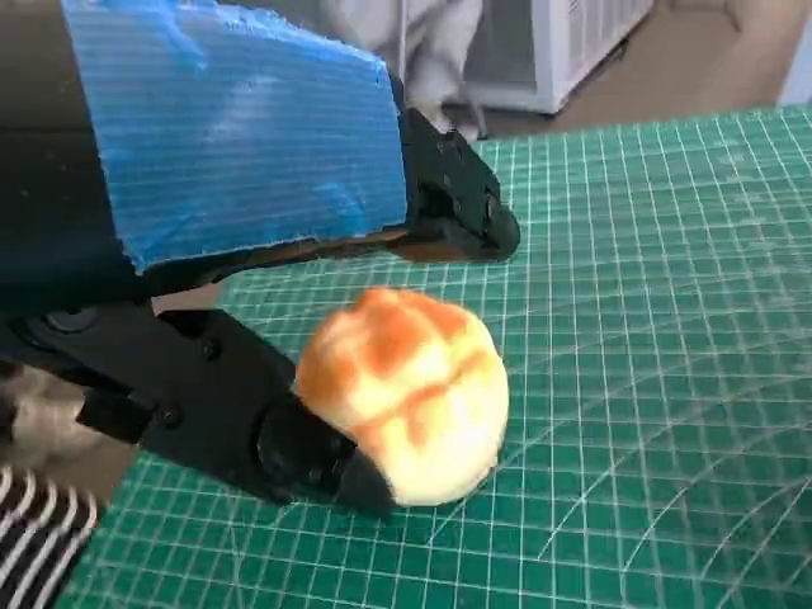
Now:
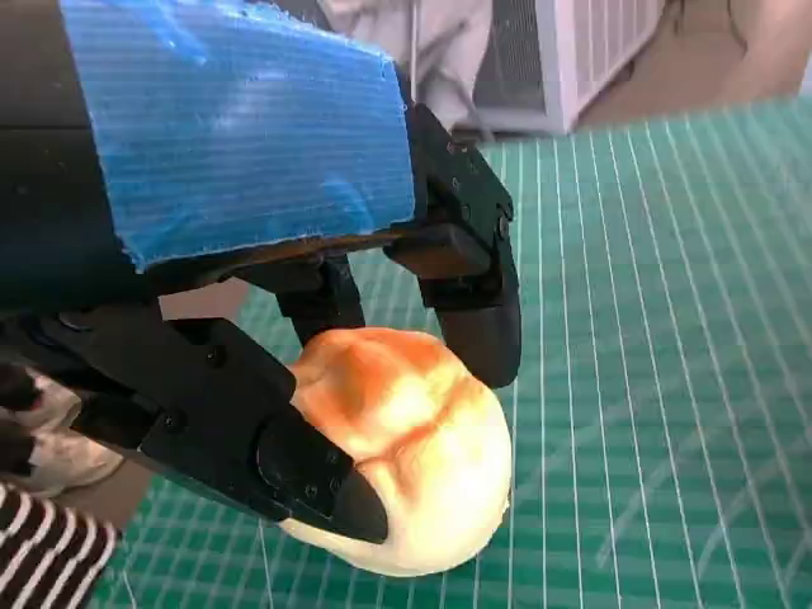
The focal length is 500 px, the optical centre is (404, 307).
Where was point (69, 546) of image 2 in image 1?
[50, 519]
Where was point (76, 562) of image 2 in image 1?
[59, 534]
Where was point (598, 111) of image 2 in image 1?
[588, 90]
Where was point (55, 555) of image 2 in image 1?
[37, 527]
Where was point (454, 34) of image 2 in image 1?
[446, 5]
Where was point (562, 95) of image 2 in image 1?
[554, 72]
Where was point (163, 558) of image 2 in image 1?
[138, 546]
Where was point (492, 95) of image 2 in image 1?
[483, 69]
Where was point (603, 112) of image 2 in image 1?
[594, 91]
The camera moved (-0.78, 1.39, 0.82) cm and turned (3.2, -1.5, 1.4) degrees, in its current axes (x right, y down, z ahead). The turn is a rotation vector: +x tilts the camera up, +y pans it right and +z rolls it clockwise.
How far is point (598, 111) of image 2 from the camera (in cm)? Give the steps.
In image 1: (588, 90)
Lens distortion: small
Corrected for the turn = (588, 90) rotated by (-3.2, 1.5, -1.4) degrees = (594, 116)
Parallax in y = 116 - 111 = 5 px, too small to triangulate
Estimated depth: about 157.2 cm
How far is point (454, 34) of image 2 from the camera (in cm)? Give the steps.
In image 1: (446, 5)
Lens distortion: small
Corrected for the turn = (446, 5) rotated by (-3.2, 1.5, -1.4) degrees = (451, 40)
Parallax in y = 40 - 34 = 6 px, too small to triangulate
Estimated depth: about 123.2 cm
